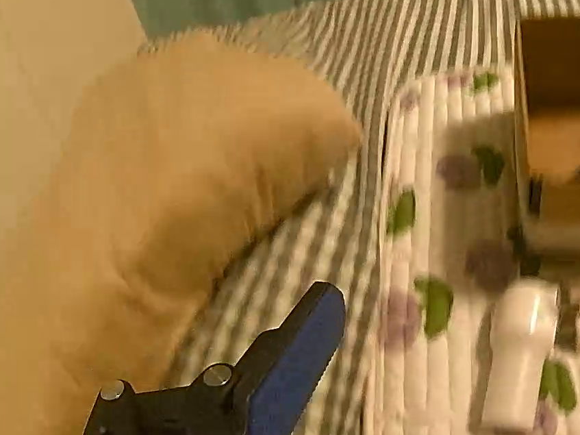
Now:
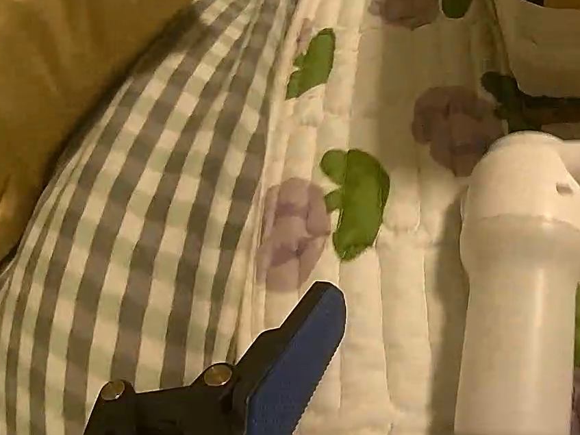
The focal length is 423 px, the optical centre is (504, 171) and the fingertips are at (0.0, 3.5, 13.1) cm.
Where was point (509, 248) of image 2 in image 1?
[512, 340]
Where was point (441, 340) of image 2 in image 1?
[477, 379]
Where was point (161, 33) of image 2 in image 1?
[306, 194]
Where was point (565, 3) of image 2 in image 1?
[550, 223]
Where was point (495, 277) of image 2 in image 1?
[505, 353]
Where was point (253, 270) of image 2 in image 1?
[376, 340]
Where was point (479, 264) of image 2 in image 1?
[498, 346]
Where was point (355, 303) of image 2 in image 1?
[434, 359]
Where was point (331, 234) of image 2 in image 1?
[422, 325]
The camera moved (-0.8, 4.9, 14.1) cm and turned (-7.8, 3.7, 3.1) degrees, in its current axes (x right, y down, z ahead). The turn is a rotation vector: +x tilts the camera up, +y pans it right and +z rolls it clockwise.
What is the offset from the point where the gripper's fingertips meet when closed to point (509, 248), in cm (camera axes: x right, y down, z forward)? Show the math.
Match in image 1: (512, 340)
Lens distortion: too large to triangulate
Depth: about 11.9 cm
Right of the camera = (x - centre x) * depth / focal length = (509 - 504) * 11.9 / 423 = 0.1 cm
Down from the camera = (y - centre y) * depth / focal length = (248 - 171) * 11.9 / 423 = 2.2 cm
From the fingertips = (right, down, depth) - fingertips = (0.1, 2.2, 11.9) - (0.0, 3.5, 13.1) = (0.1, -1.3, -1.2) cm
Between the fingers? maybe
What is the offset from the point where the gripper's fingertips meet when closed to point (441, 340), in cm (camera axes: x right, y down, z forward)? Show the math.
Match in image 1: (477, 379)
Lens distortion: too large to triangulate
Depth: about 12.5 cm
Right of the camera: about -2.0 cm
Down from the camera: about 5.3 cm
From the fingertips = (right, down, depth) - fingertips = (-2.0, 5.3, 12.5) - (0.0, 3.5, 13.1) = (-2.0, 1.8, -0.6) cm
Between the fingers? maybe
